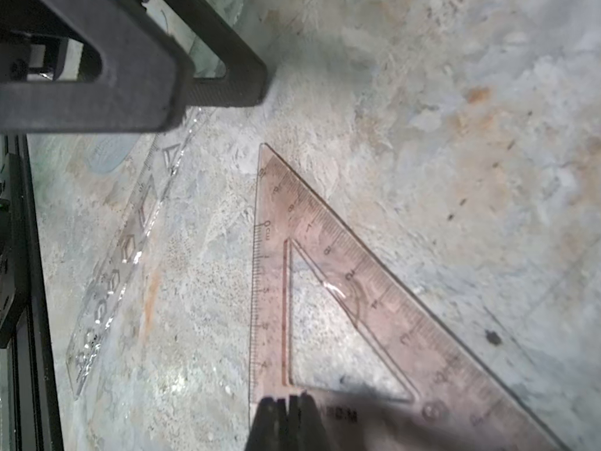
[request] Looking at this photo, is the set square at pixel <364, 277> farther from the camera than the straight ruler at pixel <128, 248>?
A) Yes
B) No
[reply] B
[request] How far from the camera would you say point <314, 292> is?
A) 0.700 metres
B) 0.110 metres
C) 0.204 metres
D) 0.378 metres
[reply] B
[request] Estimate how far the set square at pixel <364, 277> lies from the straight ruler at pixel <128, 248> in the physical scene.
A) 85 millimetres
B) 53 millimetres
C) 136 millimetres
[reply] C
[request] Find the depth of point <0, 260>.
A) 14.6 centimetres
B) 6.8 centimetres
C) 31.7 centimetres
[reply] C
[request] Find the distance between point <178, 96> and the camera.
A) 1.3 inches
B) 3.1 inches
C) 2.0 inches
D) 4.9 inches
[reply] B
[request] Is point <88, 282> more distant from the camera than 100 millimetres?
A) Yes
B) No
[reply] A
